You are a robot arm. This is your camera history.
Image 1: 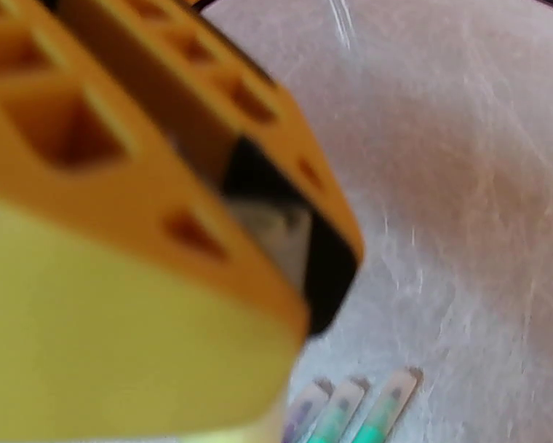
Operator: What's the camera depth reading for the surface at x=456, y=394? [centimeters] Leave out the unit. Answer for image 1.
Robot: 24.8
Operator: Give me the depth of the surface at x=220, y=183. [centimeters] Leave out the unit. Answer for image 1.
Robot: 6.3
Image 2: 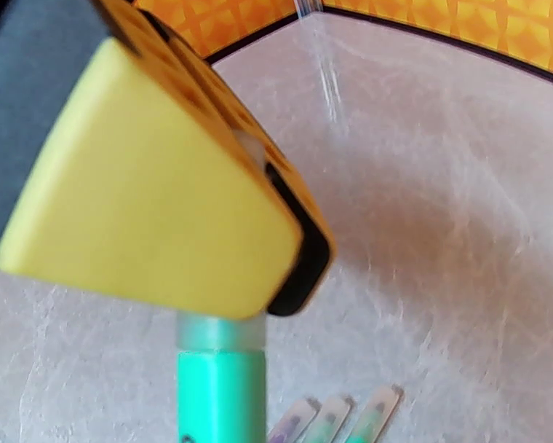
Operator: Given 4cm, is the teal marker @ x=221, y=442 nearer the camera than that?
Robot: no
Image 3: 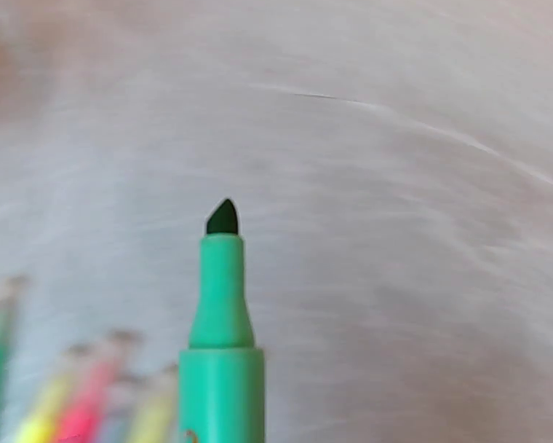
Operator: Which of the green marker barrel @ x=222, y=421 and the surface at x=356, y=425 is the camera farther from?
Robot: surface at x=356, y=425
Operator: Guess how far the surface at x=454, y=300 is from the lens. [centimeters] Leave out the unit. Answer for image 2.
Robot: 32.2
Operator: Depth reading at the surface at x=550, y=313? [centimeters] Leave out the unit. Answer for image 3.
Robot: 21.3
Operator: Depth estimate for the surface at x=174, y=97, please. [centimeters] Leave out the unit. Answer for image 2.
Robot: 6.3
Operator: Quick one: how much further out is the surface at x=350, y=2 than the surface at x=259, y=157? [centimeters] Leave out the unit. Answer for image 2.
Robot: 59.9
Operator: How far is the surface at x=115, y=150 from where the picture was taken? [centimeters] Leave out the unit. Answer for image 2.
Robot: 6.0
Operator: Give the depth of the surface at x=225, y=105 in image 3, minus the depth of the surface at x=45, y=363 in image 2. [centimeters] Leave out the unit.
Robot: -7.1
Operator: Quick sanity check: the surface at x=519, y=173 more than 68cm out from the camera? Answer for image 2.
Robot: no
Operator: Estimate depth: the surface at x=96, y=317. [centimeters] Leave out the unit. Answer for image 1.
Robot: 4.0
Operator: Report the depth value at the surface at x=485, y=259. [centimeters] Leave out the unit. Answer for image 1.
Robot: 29.3
